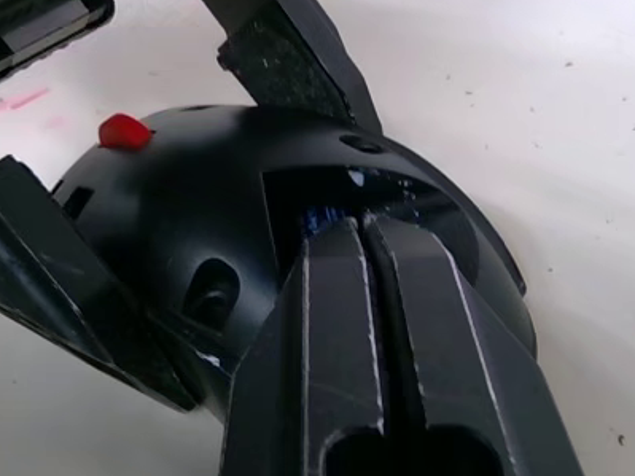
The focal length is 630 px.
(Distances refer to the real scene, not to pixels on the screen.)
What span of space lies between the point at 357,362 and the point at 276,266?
0.130 feet

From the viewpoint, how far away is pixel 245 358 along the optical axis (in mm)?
68

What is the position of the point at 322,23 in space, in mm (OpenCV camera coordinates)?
(1, -47, 134)

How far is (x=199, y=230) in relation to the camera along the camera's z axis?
0.350 ft

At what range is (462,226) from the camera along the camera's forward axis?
0.12 m

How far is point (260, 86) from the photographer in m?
0.14

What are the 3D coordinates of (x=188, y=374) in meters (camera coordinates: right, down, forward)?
(-0.022, 0.023, 0.105)

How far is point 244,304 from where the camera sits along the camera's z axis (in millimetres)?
99

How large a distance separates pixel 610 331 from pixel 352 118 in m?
0.07

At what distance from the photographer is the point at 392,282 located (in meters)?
0.07

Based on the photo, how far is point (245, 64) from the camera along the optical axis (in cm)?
14.3

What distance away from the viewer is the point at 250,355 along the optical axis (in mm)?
68

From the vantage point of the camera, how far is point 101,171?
5.06 inches

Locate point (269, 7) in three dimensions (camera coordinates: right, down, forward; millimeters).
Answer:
(-11, -50, 132)

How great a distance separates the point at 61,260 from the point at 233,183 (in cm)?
3.1

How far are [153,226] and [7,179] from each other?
0.03 meters

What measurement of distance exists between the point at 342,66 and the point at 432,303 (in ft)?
0.26
